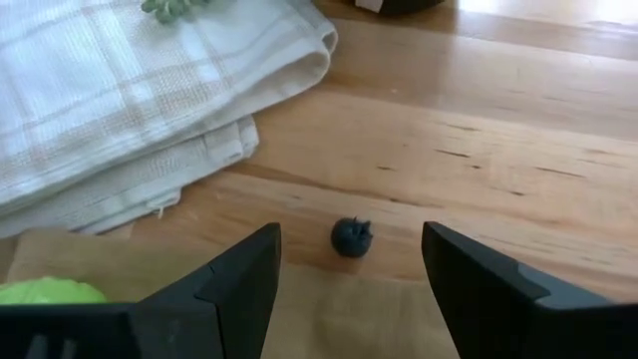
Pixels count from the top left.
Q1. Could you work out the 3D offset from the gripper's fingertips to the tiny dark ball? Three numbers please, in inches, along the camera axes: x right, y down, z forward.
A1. [0.0, 0.1, 0.4]

